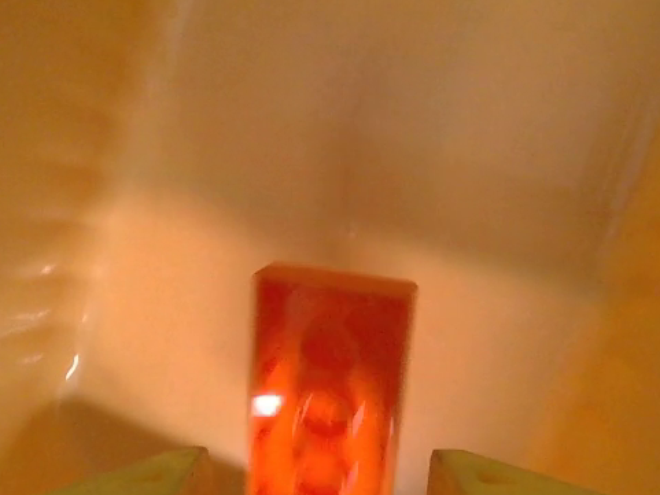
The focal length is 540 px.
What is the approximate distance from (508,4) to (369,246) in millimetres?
71

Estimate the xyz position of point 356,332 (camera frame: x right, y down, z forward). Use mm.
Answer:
(5, 18, 114)

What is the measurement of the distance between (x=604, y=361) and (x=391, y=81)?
92 mm

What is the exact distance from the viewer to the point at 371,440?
114mm

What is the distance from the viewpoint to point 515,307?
0.479ft

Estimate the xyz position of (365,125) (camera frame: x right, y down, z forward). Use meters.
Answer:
(0.009, -0.033, 0.148)

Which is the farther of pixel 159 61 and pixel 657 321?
pixel 159 61

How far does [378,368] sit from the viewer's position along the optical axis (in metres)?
0.113

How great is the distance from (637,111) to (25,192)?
0.489 feet

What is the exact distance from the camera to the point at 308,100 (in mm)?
150

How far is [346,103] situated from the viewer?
14.9 cm

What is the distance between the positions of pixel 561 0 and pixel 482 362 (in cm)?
9.5

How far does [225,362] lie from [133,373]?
2.9 cm

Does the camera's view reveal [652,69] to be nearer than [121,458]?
Yes

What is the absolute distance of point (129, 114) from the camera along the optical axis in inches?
5.89

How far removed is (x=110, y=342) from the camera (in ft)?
0.525

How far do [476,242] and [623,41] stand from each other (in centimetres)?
6.1

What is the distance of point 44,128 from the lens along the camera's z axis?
12.2 centimetres

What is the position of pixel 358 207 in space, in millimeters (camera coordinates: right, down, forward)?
(8, -11, 150)

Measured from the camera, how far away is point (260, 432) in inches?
4.69
